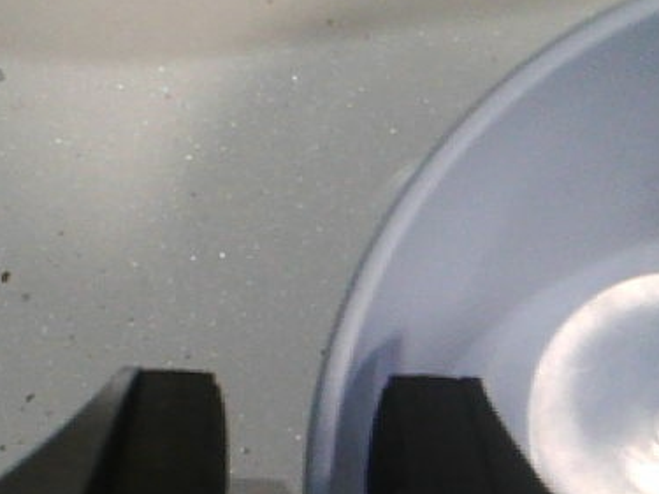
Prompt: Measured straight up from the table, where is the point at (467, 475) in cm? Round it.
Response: 7 cm

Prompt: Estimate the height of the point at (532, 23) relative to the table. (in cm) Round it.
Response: 0 cm

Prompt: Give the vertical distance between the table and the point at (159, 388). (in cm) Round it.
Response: 5 cm

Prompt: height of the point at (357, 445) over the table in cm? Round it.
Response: 5 cm

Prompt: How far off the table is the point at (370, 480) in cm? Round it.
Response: 5 cm

